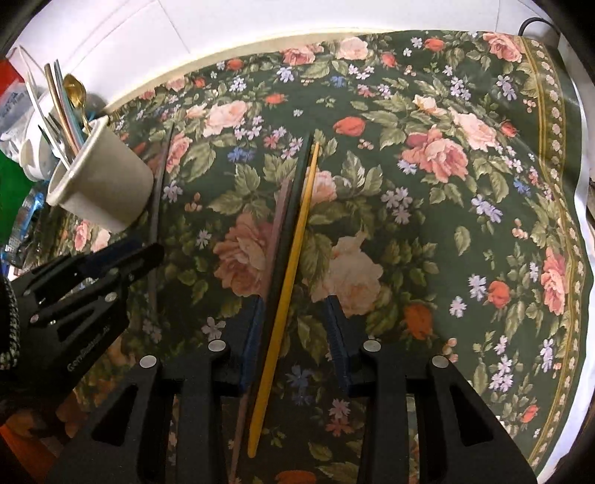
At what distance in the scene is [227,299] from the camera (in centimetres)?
14.6

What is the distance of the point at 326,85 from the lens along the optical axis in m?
0.196

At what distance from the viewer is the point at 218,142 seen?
19.9 cm

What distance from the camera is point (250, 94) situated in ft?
0.712

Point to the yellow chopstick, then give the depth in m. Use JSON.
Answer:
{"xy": [290, 276], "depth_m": 0.140}

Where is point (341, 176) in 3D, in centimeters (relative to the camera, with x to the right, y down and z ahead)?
(3.6, -5.0, 15.7)

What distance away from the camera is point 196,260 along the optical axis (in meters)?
0.161

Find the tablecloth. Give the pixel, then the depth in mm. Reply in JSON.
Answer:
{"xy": [428, 209], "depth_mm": 131}

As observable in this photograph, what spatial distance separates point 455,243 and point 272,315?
12.4 cm

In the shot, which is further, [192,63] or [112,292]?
[192,63]

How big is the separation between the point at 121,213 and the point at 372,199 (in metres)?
0.216

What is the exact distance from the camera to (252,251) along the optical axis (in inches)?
6.05

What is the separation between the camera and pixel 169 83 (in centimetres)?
26.1

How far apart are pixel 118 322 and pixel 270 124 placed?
194mm

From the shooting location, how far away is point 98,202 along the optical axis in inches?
5.73

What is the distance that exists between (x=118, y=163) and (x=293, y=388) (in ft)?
0.725

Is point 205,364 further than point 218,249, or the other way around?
point 218,249

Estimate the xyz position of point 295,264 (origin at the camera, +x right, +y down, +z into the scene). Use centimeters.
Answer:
(0.3, 1.1, 14.2)

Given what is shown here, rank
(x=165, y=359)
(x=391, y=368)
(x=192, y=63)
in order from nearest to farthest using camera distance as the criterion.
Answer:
(x=391, y=368) → (x=165, y=359) → (x=192, y=63)
